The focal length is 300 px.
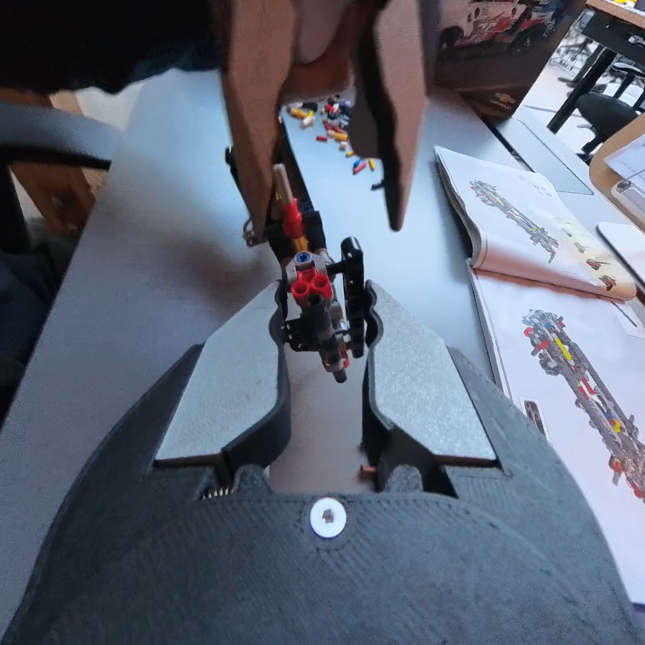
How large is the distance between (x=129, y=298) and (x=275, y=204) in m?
0.155

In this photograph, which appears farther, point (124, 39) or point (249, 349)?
point (124, 39)

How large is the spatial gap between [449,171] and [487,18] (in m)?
0.400

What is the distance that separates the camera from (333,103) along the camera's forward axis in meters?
0.463

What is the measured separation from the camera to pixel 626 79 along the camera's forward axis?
1.802 m

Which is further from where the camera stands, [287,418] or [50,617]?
[287,418]

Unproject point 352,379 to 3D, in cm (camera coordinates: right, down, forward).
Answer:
(2.3, 4.2, 22.3)

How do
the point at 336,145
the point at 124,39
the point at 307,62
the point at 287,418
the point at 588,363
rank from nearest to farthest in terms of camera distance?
the point at 287,418, the point at 307,62, the point at 124,39, the point at 588,363, the point at 336,145

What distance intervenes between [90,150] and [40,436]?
30.8cm

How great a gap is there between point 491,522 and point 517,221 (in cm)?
40.3

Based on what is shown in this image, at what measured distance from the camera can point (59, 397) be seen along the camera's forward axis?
0.596ft

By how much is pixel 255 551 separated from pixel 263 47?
0.526ft

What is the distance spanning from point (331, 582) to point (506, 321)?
0.293 meters

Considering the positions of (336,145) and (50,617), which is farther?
(336,145)

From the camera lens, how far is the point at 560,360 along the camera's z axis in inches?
10.44

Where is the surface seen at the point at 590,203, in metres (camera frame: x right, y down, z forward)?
(0.426, -0.189, 0.461)

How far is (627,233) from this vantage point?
424 millimetres

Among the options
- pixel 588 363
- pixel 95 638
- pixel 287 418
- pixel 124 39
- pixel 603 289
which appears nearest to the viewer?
pixel 95 638

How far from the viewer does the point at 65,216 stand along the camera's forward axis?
99.2 centimetres

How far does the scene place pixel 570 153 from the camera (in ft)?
1.847

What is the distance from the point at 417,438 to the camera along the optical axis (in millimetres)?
67

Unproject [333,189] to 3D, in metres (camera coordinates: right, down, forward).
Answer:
(0.014, -0.159, 0.349)

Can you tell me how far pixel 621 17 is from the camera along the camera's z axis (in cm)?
135.7
